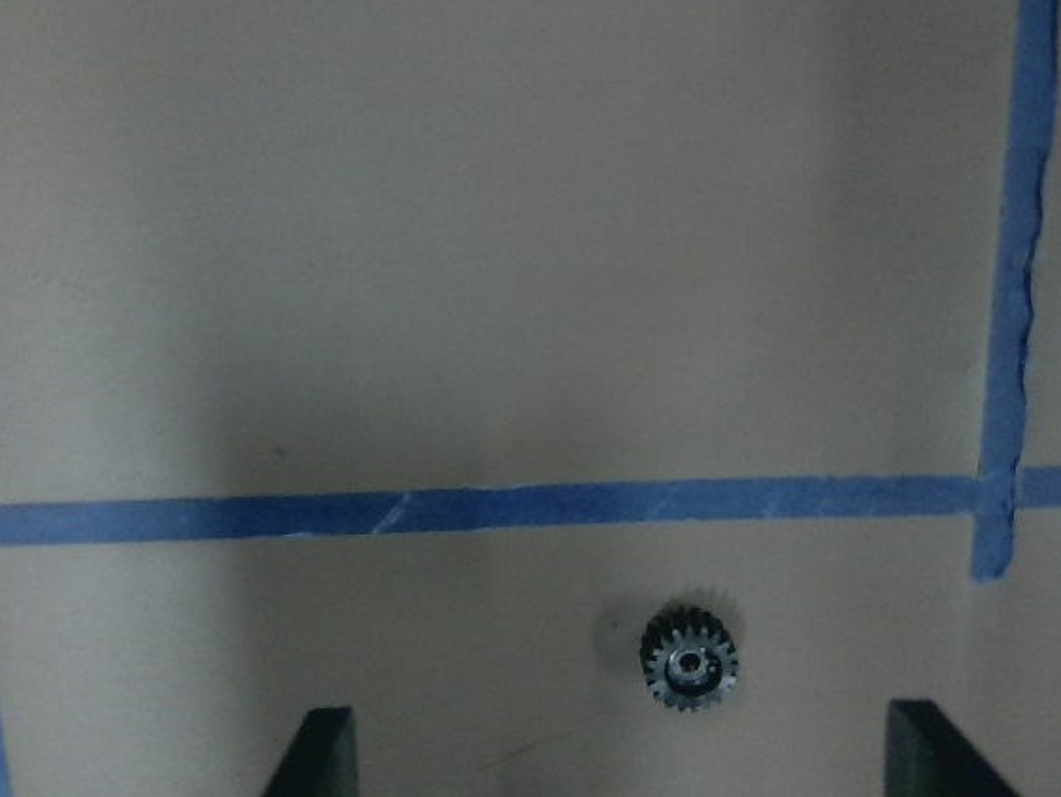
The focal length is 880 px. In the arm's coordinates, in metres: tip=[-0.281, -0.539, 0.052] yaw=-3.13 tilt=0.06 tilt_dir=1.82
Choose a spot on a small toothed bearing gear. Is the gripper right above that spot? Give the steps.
Small toothed bearing gear: at (686, 652)
Going straight down, the gripper lands at: (598, 619)
Offset right in the image: about 0.020 m
Offset up in the image: about -0.007 m
Image right, in the arm's axes = (cos(yaw), sin(yaw)) = (cos(-3.13), sin(-3.13)) = (-1.000, -0.012)
Image up, in the arm's axes = (-sin(yaw), cos(yaw)) = (0.012, -1.000)
Move = offset right * image right + offset up * image up = 0.020 * (-1.000, -0.012) + (-0.007) * (0.012, -1.000) = (-0.020, 0.007) m
New position = tip + move = (-0.281, -0.539) + (-0.020, 0.007) = (-0.301, -0.532) m
Distance to move = sqrt((-0.020)^2 + 0.007^2) = 0.021 m
Lined up (within 0.02 m)? 0.021 >= 0.02, so no
